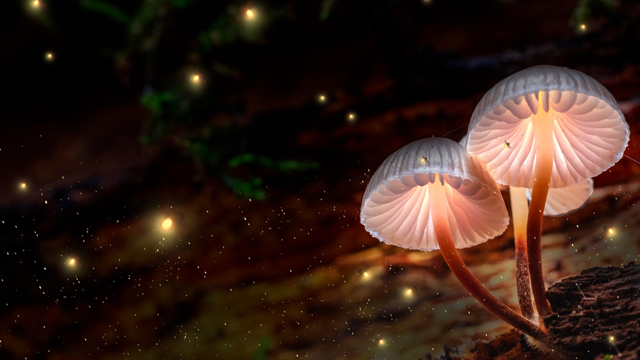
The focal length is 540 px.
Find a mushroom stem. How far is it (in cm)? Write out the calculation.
Position in the image: (540, 202)
Edges: (538, 313), (543, 92)
Span in the image = sqrt((543 - 538)^2 + (313 - 92)^2) = 221 px
Real span ≈ 3.6 cm
Distance = focal length * real span / span in the image = 540 * 3.6 / 221 = 8.8 cm
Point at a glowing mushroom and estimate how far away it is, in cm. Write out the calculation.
Position in the image: (545, 141)
Edges: (538, 311), (558, 68)
Span in the image = sqrt((558 - 538)^2 + (311 - 68)^2) = 244 px
Real span ≈ 4.0 cm
Distance = focal length * real span / span in the image = 540 * 4.0 / 244 = 8.9 cm
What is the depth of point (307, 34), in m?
0.126
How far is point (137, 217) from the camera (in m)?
0.121
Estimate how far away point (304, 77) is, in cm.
12.5
